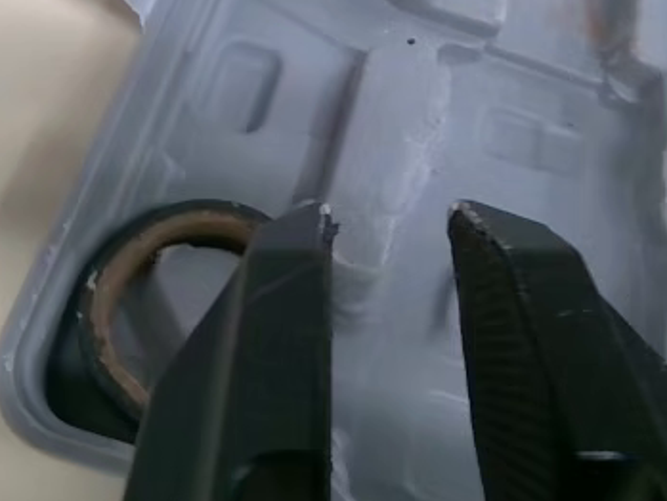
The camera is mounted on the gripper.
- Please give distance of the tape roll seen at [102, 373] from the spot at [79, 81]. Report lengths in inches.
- I get 2.5 inches.
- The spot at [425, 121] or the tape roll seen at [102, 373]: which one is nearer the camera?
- Going with the tape roll seen at [102, 373].
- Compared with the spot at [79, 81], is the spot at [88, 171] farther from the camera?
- No.
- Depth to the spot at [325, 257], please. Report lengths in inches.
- Approximately 3.2 inches.
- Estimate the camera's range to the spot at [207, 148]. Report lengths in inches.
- Its depth is about 5.7 inches.
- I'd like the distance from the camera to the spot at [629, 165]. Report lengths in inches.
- Looks like 6.7 inches.
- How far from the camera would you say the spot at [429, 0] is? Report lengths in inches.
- Around 6.6 inches.
